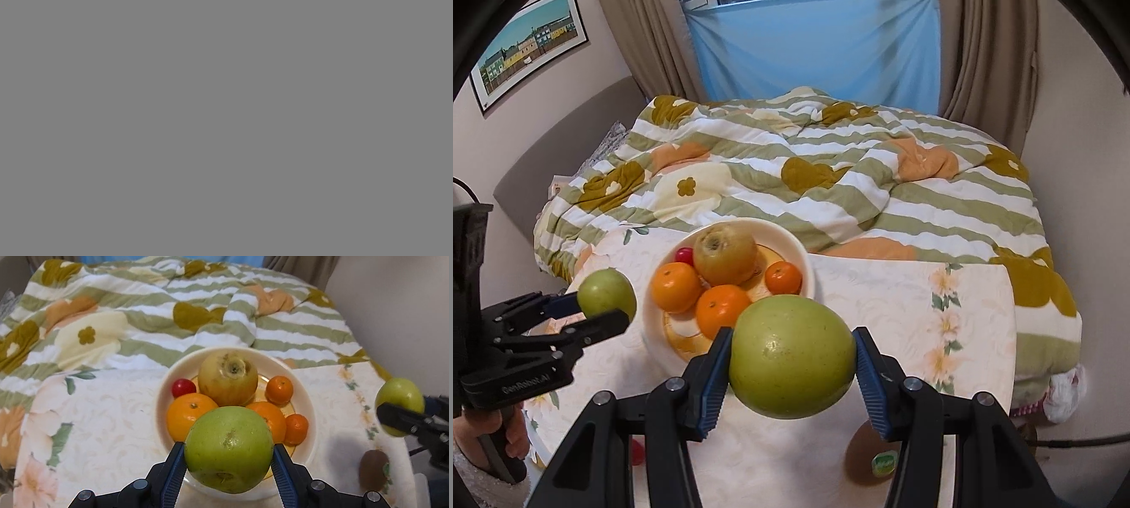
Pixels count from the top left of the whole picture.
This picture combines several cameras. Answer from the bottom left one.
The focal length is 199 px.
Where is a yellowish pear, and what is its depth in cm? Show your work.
Position in the image: (228, 378)
Edge pixels: (197, 379), (258, 377)
Size in the image = √((258 - 197)² + (379 - 377)²) = 61 px
Real size ≈ 6.9 cm
Depth = focal length · real size / size in the image = 199 · 6.9 / 61 = 22.5 cm
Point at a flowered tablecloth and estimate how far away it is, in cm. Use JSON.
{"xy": [103, 424], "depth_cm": 21.5}
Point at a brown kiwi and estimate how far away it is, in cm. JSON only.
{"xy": [374, 469], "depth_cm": 20.2}
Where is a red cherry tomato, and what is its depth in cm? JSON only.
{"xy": [184, 388], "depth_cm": 22.3}
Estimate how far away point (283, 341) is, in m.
0.657
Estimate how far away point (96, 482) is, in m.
0.175
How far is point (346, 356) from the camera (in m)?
0.645
